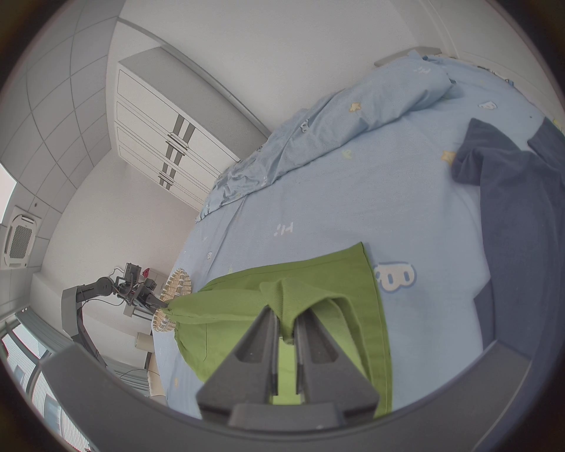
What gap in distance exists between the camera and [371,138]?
294 mm

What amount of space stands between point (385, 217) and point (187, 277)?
657 millimetres

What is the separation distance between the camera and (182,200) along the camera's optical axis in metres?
2.183

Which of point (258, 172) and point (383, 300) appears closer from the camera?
point (383, 300)

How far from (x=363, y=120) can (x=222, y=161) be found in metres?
1.269

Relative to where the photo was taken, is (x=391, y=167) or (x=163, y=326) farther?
(x=163, y=326)

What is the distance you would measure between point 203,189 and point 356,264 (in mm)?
1977

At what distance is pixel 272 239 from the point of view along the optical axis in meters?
0.345

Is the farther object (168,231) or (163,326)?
(168,231)

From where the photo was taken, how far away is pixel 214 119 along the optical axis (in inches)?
42.01

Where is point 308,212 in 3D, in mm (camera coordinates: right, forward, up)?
(55, 311, 28)

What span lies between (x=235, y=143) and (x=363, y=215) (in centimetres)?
131.3

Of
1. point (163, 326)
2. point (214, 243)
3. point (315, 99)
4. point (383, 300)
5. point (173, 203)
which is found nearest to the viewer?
point (383, 300)

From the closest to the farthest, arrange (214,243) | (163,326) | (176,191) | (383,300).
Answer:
1. (383,300)
2. (163,326)
3. (214,243)
4. (176,191)

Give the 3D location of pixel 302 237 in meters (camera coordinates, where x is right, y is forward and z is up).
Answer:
(0.039, 0.285, -0.020)

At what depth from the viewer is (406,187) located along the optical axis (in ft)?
0.606

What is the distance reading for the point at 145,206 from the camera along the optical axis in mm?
2007

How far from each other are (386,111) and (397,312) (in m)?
0.402

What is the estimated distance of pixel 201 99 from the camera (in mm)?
980

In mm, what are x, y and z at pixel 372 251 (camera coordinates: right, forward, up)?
(119, 181, -33)

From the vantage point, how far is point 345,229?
22.9 centimetres

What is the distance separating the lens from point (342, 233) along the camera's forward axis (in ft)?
0.750

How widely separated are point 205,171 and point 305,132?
4.471 ft
